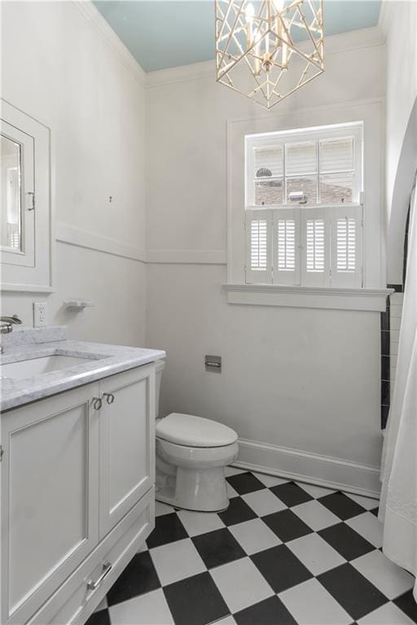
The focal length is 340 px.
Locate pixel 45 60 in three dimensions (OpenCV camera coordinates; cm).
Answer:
(-75, -115, 155)

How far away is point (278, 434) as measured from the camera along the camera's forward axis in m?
2.20

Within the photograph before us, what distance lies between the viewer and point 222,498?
184 cm

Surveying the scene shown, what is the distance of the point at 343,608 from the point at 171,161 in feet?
8.37

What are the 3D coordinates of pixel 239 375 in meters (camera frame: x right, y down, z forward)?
(0.21, 0.42, 2.27)

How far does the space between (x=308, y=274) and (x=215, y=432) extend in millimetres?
1095

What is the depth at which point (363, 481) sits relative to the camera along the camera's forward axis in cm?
200

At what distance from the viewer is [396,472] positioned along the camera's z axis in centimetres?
132

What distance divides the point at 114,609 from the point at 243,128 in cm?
254

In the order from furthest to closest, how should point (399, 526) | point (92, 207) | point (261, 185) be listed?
point (261, 185) → point (92, 207) → point (399, 526)

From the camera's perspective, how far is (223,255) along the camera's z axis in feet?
7.46

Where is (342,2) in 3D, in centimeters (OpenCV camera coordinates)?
(69, -160, 175)

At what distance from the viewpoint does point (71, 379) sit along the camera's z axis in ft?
3.12

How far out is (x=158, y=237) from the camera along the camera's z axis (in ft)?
8.04

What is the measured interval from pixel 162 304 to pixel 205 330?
0.38 m

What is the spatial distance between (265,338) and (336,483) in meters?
0.96

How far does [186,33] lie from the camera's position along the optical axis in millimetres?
1995

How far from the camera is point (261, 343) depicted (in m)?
2.22

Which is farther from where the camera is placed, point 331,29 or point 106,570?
point 331,29

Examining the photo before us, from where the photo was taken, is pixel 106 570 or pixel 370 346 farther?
pixel 370 346

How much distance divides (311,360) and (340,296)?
427 millimetres

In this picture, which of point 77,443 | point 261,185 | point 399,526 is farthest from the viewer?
point 261,185

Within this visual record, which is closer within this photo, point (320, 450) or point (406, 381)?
point (406, 381)
